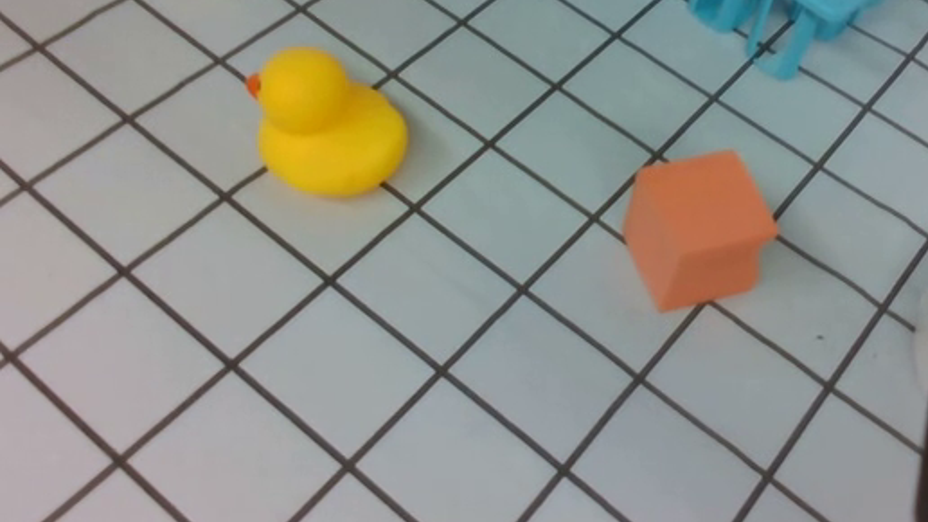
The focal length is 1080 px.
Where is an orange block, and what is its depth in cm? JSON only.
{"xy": [696, 224], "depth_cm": 34.1}
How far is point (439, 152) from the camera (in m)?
0.393
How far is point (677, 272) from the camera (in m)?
0.343
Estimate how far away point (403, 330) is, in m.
0.345
